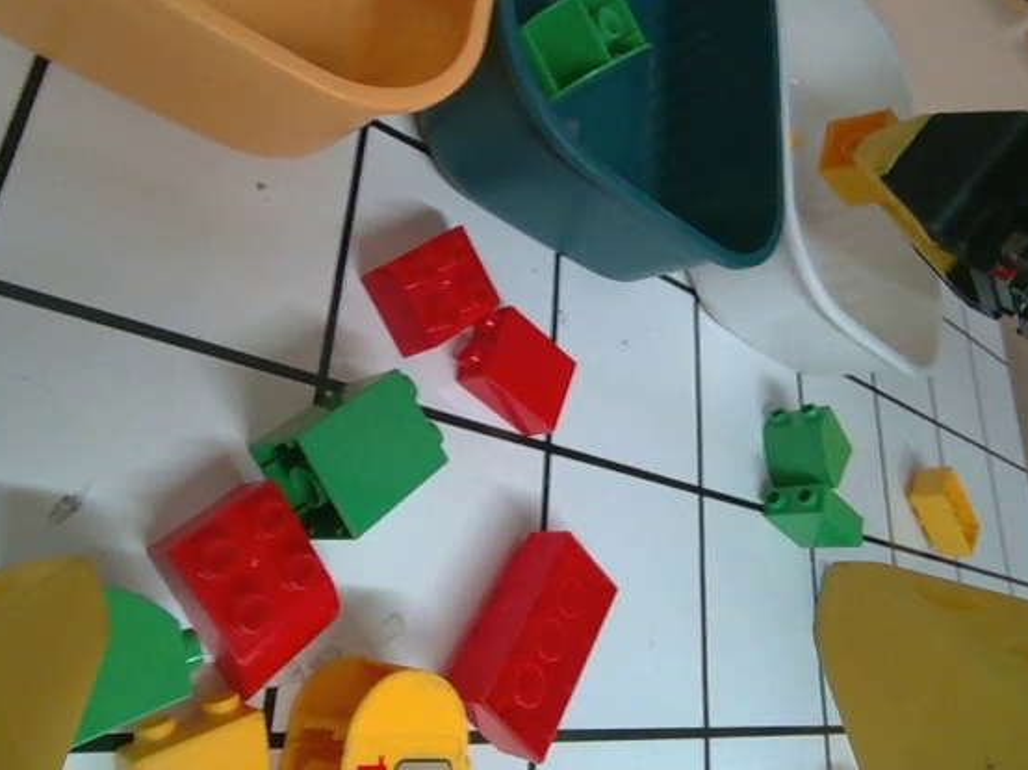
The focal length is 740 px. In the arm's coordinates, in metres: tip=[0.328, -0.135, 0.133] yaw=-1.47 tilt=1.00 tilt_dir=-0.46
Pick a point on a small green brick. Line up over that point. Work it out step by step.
Small green brick: at (809, 514)
Where the gripper would land: (151, 587)
Offset right in the image ≈ 0.297 m
Offset up in the image ≈ 0.031 m
Image right, in the arm's axes = (cos(yaw), sin(yaw)) = (cos(-1.47), sin(-1.47)) = (0.101, -0.995)
Image up, in the arm's axes = (-sin(yaw), cos(yaw)) = (0.995, 0.101)
Move = offset right × image right + offset up × image up = 0.297 × (0.101, -0.995) + 0.031 × (0.995, 0.101) = (0.061, -0.292) m
New position = tip + move = (0.328, -0.135) + (0.061, -0.292) = (0.389, -0.427) m
Length of the move = √(0.061² + (-0.292)²) = 0.298 m
Lined up before moving (within 0.02 m)? 0.298 ≥ 0.02, so no
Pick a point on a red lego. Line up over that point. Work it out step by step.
Red lego: at (516, 667)
Where the gripper would land: (151, 587)
Offset right in the image ≈ 0.106 m
Offset up in the image ≈ -0.023 m
Image right, in the arm's axes = (cos(yaw), sin(yaw)) = (cos(-1.47), sin(-1.47)) = (0.101, -0.995)
Image up, in the arm's axes = (-sin(yaw), cos(yaw)) = (0.995, 0.101)
Move = offset right × image right + offset up × image up = 0.106 × (0.101, -0.995) + (-0.023) × (0.995, 0.101) = (-0.012, -0.108) m
New position = tip + move = (0.328, -0.135) + (-0.012, -0.108) = (0.316, -0.243) m
Length of the move = √((-0.012)² + (-0.108)²) = 0.109 m
Lined up before moving (within 0.02 m)? 0.109 ≥ 0.02, so no
